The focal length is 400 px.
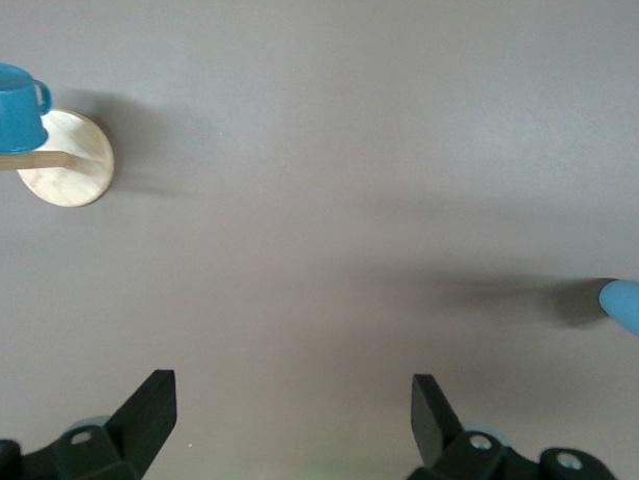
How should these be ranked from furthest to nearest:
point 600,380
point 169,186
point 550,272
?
point 600,380 > point 550,272 > point 169,186

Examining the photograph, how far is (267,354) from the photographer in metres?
0.62

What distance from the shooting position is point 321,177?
1.858ft

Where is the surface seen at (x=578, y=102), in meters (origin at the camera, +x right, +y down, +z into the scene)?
(0.356, -0.189, 0.551)

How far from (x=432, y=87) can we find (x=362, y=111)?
99mm

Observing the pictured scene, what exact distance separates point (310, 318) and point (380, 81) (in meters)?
0.35

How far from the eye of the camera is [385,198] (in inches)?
22.62

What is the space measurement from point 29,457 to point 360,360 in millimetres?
554

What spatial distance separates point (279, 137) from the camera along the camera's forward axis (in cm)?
55.4

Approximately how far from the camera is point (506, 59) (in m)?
0.54

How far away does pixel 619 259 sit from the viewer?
600mm

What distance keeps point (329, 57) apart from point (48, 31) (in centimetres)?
36.6

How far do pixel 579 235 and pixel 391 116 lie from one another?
33.1cm

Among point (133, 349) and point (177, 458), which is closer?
point (133, 349)

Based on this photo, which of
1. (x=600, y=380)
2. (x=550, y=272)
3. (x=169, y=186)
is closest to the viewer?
(x=169, y=186)

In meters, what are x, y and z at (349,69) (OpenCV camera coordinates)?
(0.039, -0.228, 0.537)

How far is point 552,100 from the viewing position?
550 millimetres

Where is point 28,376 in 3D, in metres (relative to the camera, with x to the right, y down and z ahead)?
(-0.456, 0.214, 0.622)

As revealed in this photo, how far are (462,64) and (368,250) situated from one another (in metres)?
0.28

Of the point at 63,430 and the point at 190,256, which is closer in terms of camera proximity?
the point at 190,256

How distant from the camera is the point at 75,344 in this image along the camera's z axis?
0.61 m

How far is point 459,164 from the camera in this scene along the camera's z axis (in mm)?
566

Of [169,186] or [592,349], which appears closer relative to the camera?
[169,186]
